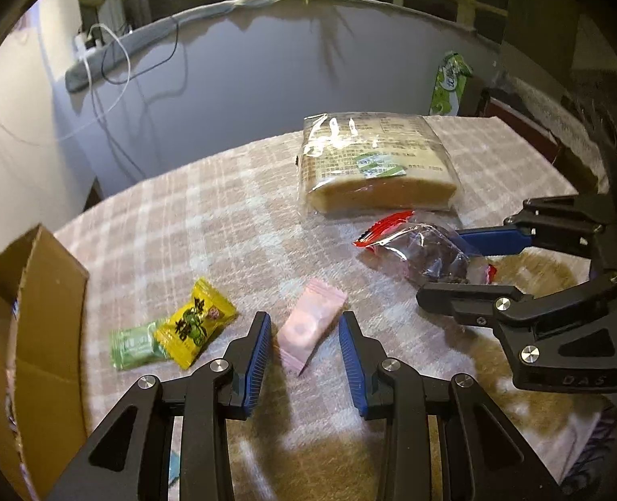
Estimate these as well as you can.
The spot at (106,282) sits 0.140 m from the camera.
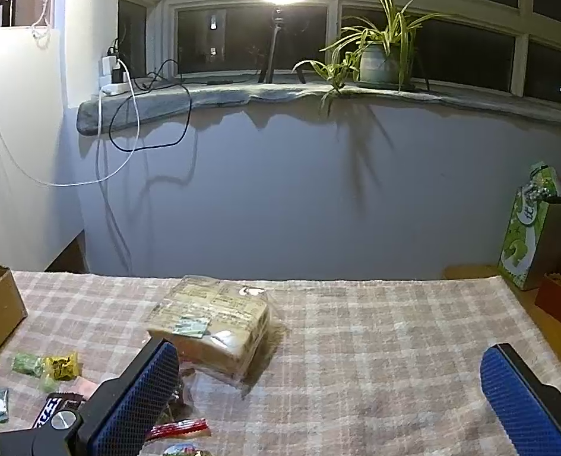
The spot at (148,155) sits 0.801 m from the camera.
